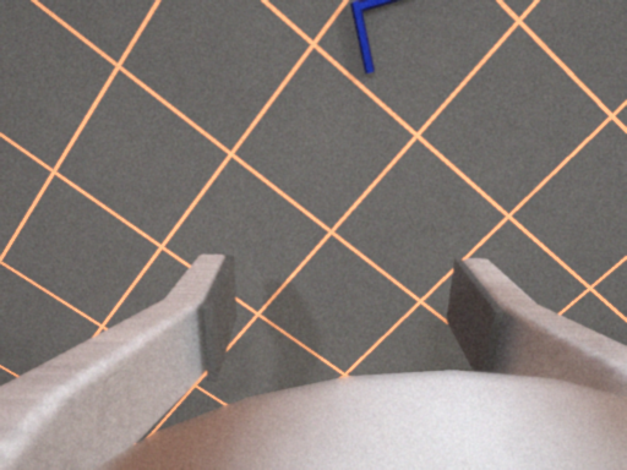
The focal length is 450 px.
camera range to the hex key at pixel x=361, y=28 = 142 mm
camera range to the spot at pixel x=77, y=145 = 161 mm
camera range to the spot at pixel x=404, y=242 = 171 mm
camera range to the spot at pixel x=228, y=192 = 166 mm
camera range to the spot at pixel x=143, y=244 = 174 mm
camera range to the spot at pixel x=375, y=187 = 164 mm
